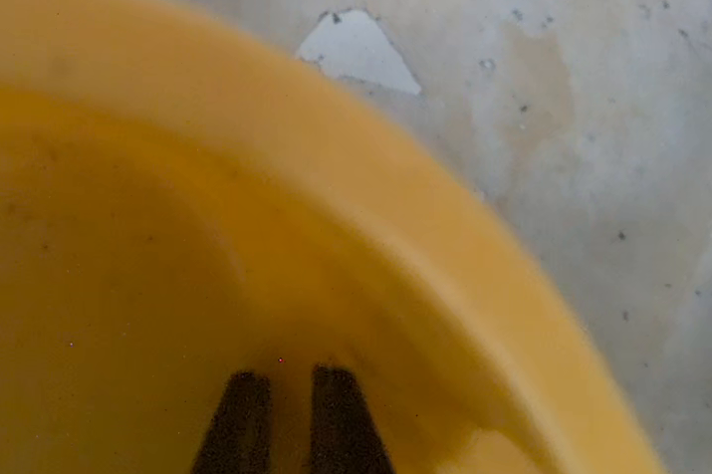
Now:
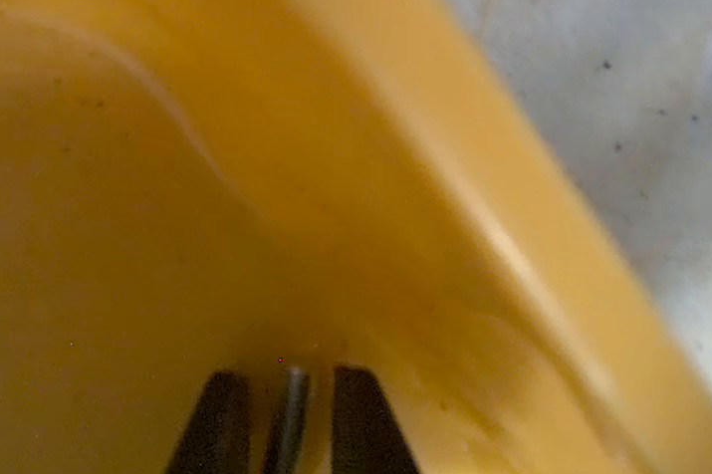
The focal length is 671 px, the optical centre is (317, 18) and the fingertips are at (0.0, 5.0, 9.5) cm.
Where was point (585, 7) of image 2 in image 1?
[606, 179]
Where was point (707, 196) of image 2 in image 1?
[704, 369]
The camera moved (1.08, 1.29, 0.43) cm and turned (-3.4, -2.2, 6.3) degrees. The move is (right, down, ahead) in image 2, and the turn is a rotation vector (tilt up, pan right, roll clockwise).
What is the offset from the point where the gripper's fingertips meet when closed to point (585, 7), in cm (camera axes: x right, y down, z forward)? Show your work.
Same point in image 1: (606, 179)
Lens distortion: small, but non-square pixels can throw off triangulation
Estimated depth ≈ 9.4 cm
Right of the camera = (x - centre x) * depth / focal length = (585 - 317) * 9.4 / 671 = 3.8 cm
Down from the camera = (y - centre y) * depth / focal length = (7 - 18) * 9.4 / 671 = -0.2 cm
From the fingertips = (right, down, depth) - fingertips = (3.8, -0.2, 9.4) - (0.0, 5.0, 9.5) = (3.8, -5.2, -0.1) cm
Is that point where the fingertips would close? no
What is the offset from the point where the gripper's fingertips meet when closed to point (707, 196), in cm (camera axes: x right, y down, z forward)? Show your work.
Same point in image 1: (704, 369)
Lens distortion: small, but non-square pixels can throw off triangulation
Estimated depth ≈ 9.9 cm
Right of the camera = (x - centre x) * depth / focal length = (707 - 317) * 9.9 / 671 = 5.8 cm
Down from the camera = (y - centre y) * depth / focal length = (196 - 18) * 9.9 / 671 = 2.6 cm
From the fingertips = (right, down, depth) - fingertips = (5.8, 2.6, 9.9) - (0.0, 5.0, 9.5) = (5.8, -2.4, 0.4) cm
Is that point where the fingertips would close? no
